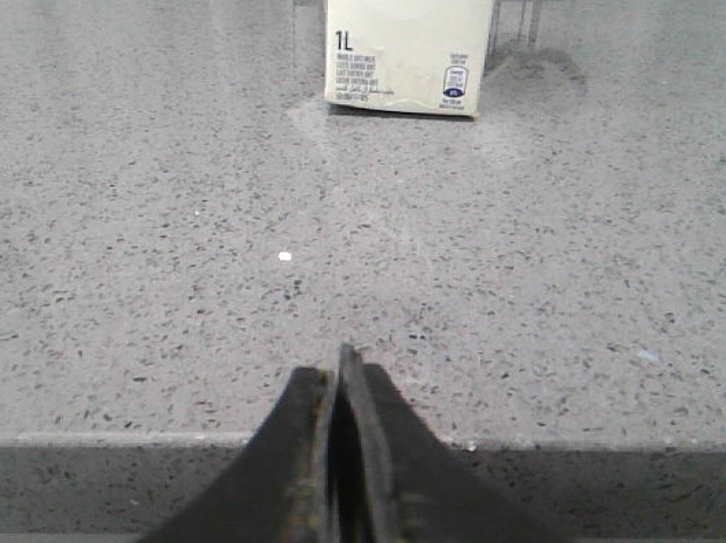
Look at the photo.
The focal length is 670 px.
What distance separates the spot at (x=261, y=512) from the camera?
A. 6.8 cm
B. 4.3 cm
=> A. 6.8 cm
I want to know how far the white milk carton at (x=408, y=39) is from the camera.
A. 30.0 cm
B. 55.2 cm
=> A. 30.0 cm
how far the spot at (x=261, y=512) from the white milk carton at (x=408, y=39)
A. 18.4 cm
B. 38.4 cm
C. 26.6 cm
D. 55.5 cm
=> C. 26.6 cm
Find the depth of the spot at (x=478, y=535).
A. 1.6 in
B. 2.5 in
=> B. 2.5 in
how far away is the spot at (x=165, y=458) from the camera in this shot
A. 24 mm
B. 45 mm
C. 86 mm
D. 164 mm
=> D. 164 mm
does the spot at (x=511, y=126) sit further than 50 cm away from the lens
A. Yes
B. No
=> B. No
